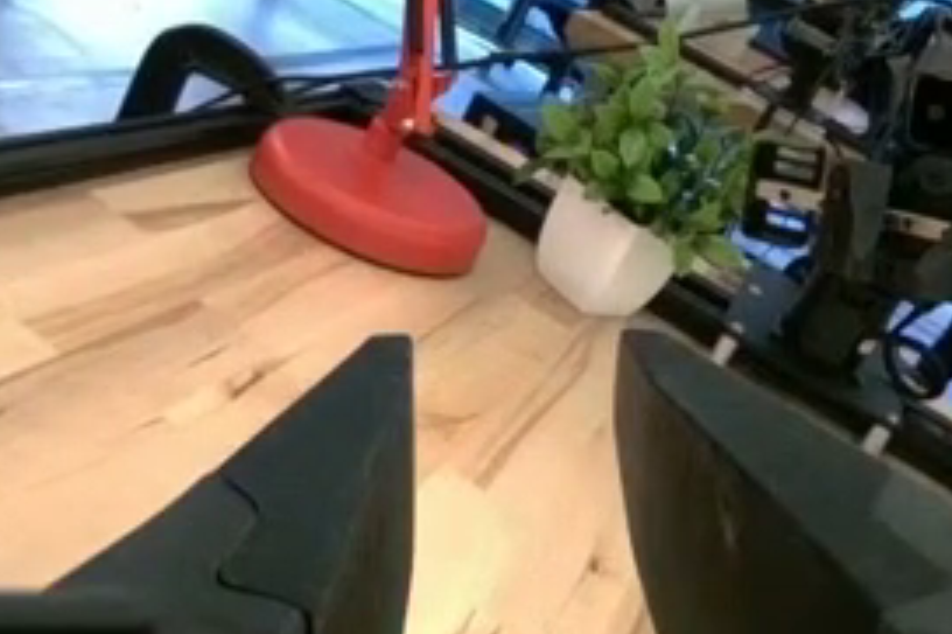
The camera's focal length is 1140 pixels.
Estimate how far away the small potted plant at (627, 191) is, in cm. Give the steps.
True span ≈ 13.9 cm
Opposite edges: (541, 243), (736, 126)
Span in pixels = √((736 - 541)² + (243 - 126)²) = 227 px
Depth = focal length × true span / span in pixels = 1140 × 13.9 / 227 = 69.8 cm
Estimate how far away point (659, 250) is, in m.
0.675
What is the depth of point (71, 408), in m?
0.400
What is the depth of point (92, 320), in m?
0.457
